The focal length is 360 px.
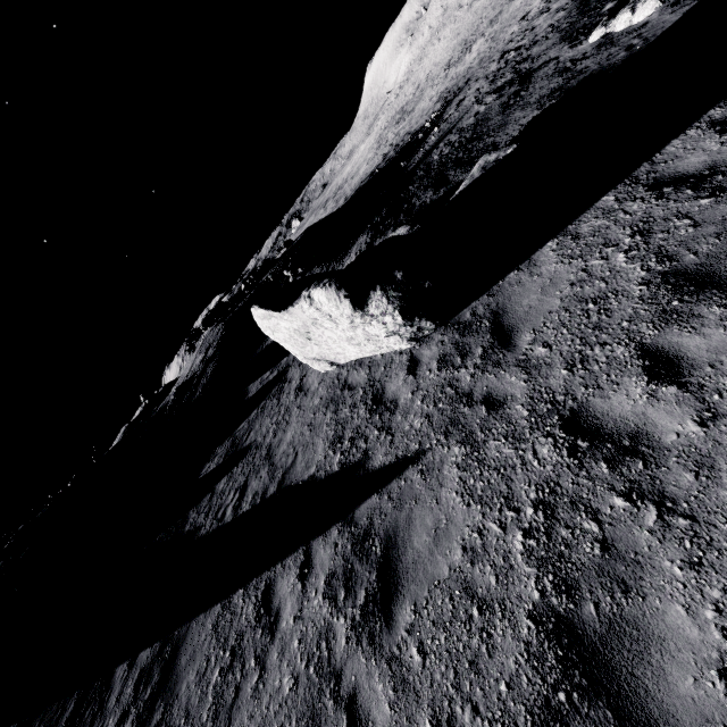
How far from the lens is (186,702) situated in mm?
6285

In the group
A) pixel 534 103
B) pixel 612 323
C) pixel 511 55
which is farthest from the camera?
pixel 511 55

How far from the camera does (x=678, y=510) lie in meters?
3.11

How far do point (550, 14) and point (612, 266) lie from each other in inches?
815

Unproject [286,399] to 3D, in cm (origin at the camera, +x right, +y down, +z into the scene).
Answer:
(-243, 113, 1152)

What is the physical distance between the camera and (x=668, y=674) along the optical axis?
8.61 feet

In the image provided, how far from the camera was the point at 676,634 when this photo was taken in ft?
8.89

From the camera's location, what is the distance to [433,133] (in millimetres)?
21562

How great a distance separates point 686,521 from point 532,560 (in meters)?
1.37

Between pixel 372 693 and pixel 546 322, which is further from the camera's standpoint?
pixel 546 322

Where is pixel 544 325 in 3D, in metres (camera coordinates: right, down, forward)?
(2.72, -0.57, 5.45)

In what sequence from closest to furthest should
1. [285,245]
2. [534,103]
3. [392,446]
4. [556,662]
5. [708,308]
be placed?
[556,662] < [708,308] < [392,446] < [534,103] < [285,245]

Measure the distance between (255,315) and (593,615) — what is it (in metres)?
8.33

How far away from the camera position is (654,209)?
5.21 meters

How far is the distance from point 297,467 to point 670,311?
723cm

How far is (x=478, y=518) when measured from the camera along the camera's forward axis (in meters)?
4.40

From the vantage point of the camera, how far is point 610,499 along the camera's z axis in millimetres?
3525

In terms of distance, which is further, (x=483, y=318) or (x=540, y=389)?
(x=483, y=318)

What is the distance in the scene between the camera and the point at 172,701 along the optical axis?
657cm

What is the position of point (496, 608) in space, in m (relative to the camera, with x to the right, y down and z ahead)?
(1.35, 2.48, 3.68)

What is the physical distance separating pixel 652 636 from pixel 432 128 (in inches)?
1045

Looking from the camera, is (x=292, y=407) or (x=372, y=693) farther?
(x=292, y=407)

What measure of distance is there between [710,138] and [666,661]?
6.64 m
